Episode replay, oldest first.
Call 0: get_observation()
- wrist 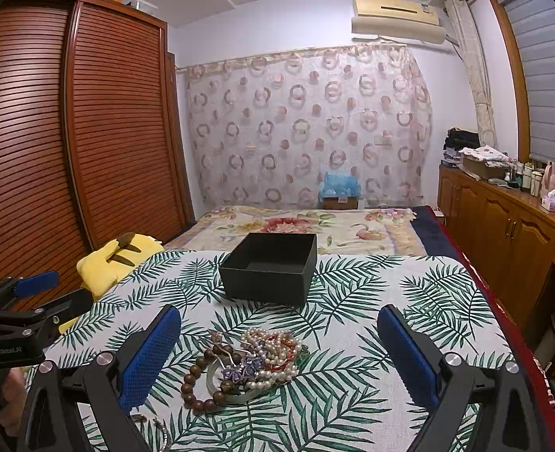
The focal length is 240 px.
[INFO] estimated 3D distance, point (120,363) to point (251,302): 29.9 centimetres
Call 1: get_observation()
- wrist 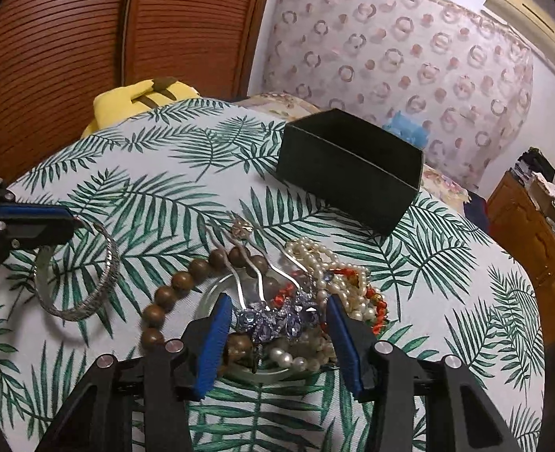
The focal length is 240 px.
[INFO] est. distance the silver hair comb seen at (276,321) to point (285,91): 231.2 centimetres
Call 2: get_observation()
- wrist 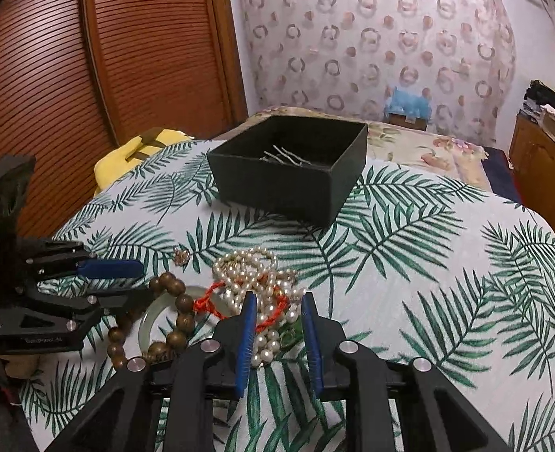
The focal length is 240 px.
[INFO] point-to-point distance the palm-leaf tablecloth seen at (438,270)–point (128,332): 24.6 centimetres
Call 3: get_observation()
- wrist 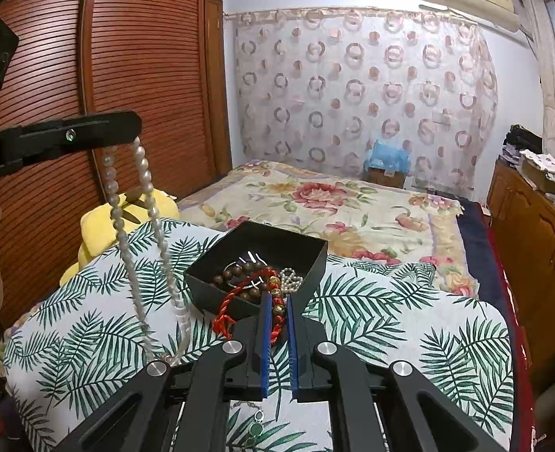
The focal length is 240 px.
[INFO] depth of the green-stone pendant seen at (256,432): 15.4 centimetres
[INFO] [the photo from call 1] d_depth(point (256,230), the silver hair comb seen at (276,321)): 7.2 centimetres
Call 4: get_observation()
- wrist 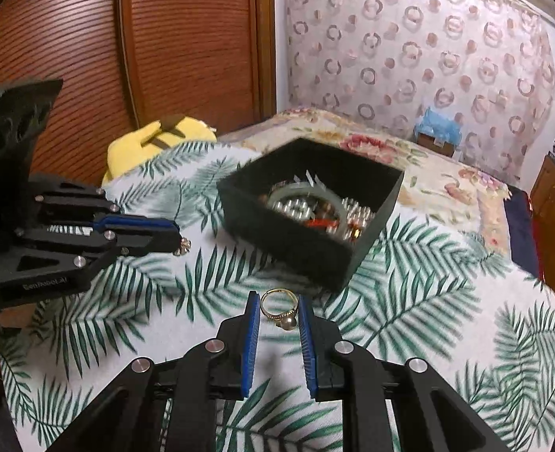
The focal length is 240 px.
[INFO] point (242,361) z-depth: 7.2 centimetres
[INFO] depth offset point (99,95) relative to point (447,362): 46.6 centimetres
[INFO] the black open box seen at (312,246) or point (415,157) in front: the black open box seen at (312,246)
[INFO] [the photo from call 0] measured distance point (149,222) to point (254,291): 107.0 centimetres
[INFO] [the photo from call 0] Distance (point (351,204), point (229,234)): 113.6 centimetres
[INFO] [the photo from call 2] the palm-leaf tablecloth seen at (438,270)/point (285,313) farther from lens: the palm-leaf tablecloth seen at (438,270)
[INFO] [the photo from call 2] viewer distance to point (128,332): 14.9 centimetres
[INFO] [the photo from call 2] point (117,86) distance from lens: 66.9 centimetres
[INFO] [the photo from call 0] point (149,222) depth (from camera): 118.2 centimetres
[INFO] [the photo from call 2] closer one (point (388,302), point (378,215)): point (388,302)
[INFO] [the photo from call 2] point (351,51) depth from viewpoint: 151.3 centimetres
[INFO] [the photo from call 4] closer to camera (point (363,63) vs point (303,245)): point (303,245)
